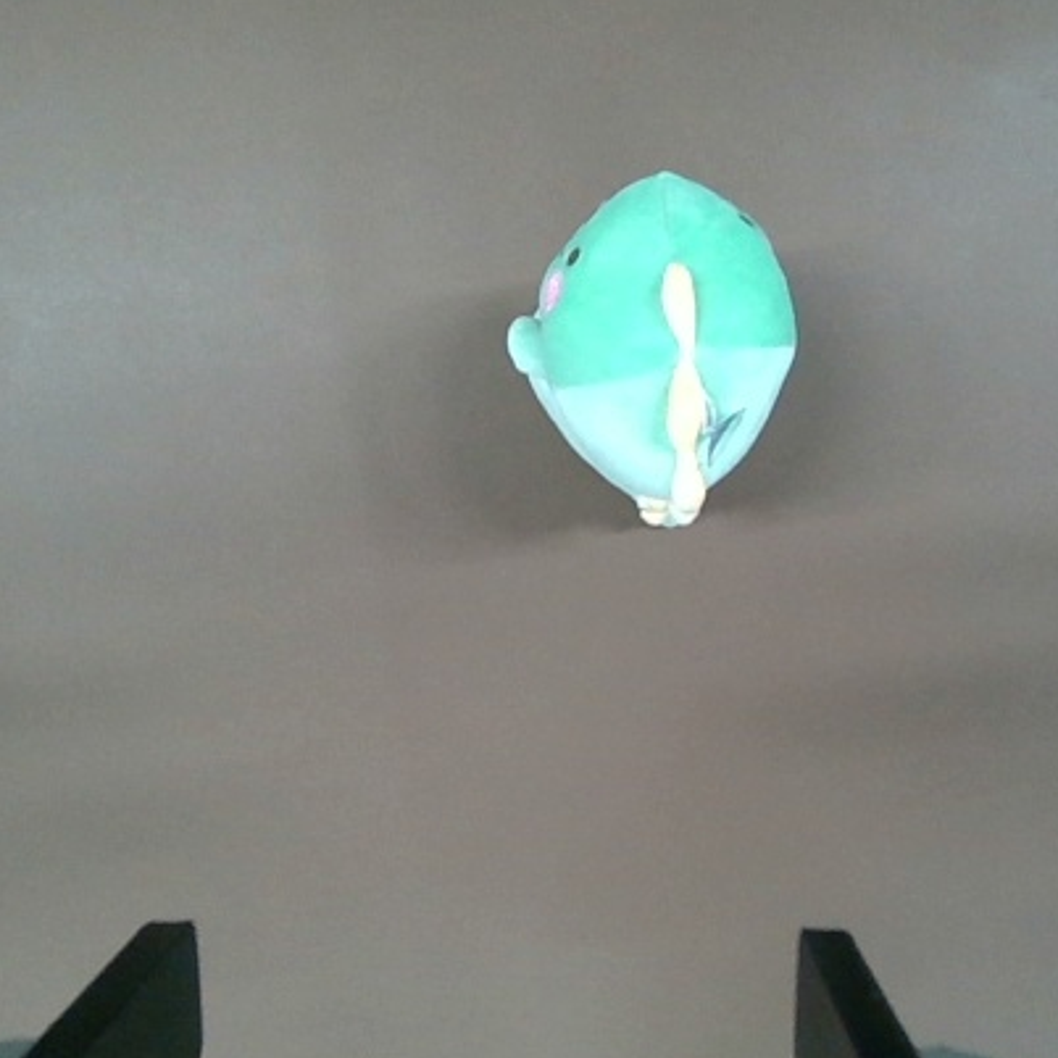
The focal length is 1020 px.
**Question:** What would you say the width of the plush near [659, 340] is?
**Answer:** 107mm

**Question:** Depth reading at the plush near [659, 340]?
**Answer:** 379mm

